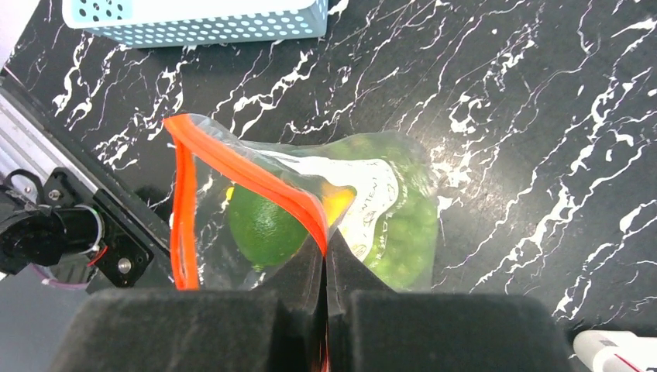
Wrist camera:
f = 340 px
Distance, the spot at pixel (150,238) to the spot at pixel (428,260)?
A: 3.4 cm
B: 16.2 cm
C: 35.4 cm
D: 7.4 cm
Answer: C
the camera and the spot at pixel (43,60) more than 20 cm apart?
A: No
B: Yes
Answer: B
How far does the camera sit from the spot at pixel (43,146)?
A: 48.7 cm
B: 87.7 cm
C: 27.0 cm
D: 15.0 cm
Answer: A
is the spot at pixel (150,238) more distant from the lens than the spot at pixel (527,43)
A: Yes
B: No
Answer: A
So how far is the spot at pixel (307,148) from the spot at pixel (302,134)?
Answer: 1.9 cm.
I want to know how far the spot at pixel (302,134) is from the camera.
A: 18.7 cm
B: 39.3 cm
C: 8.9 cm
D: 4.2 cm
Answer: B
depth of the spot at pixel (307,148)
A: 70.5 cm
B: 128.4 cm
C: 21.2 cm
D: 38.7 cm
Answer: D
